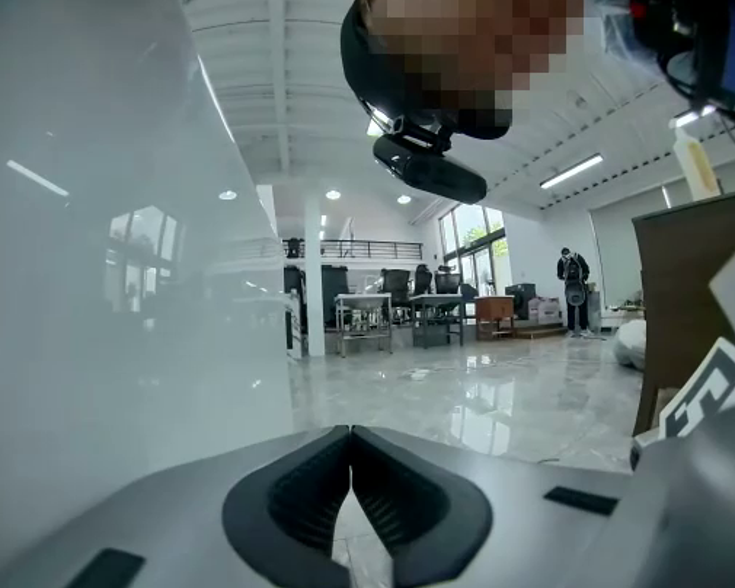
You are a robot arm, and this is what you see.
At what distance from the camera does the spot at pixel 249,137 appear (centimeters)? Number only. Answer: 239.4
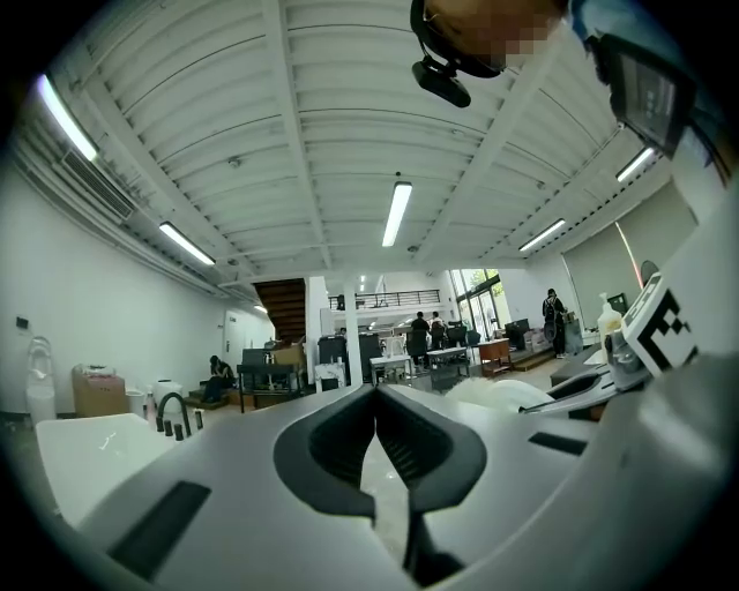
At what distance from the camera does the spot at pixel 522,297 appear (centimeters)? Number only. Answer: 440.2
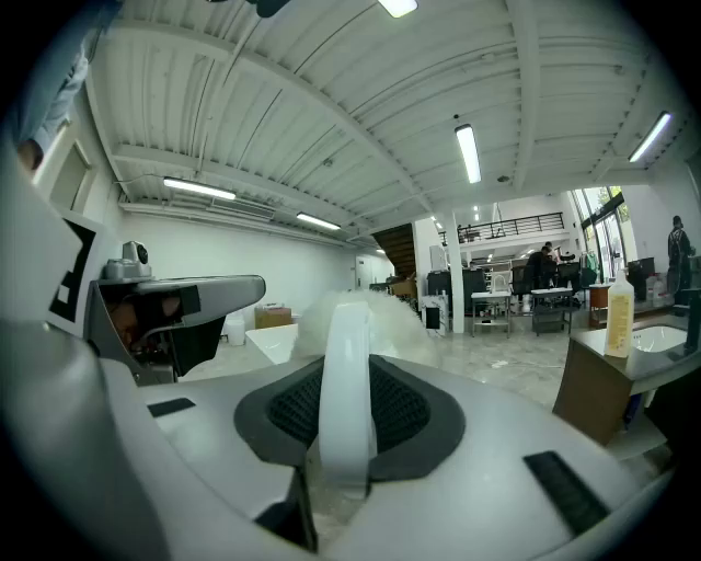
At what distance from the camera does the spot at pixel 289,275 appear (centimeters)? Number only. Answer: 449.9
